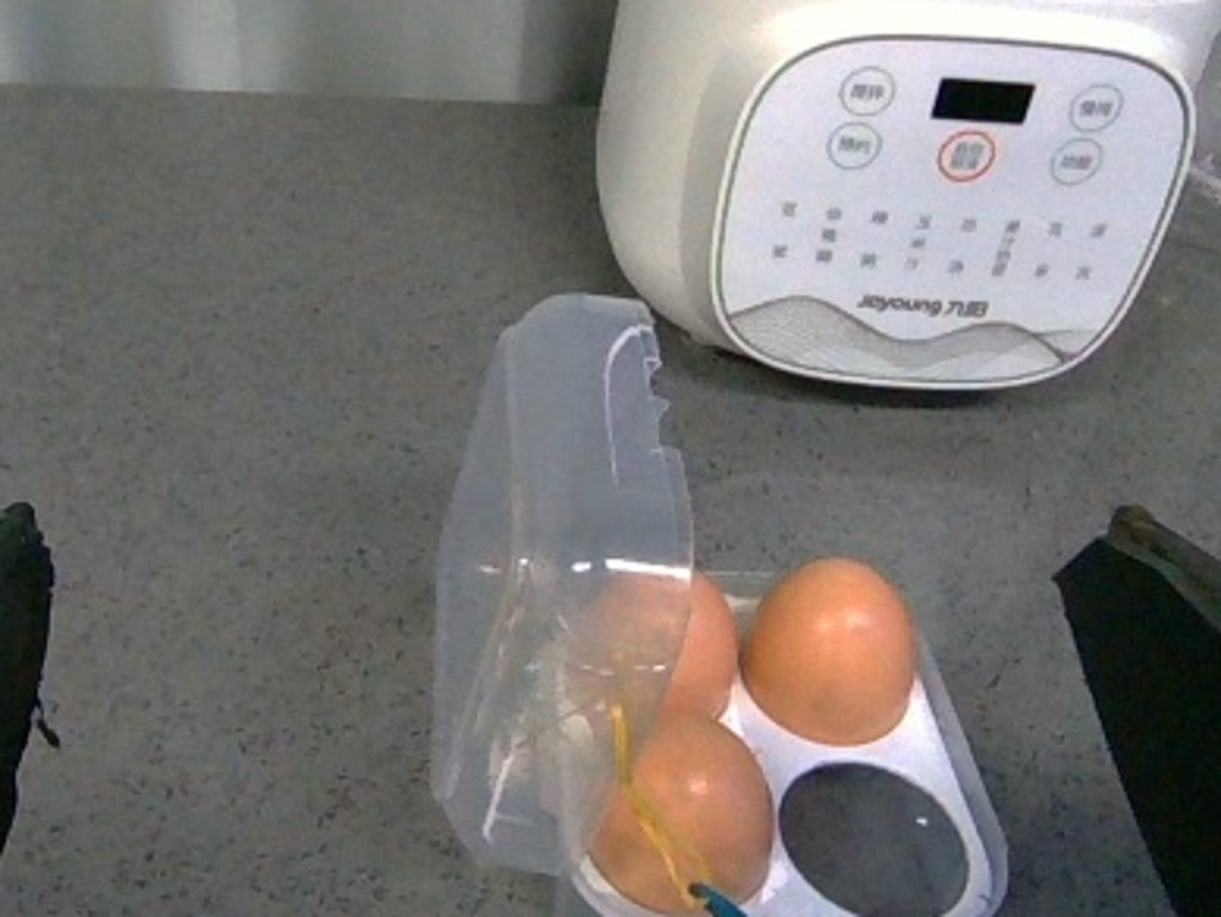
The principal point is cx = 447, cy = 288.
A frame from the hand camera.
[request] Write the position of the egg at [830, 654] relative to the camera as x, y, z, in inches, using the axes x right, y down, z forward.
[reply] (3.8, 3.6, 12.2)
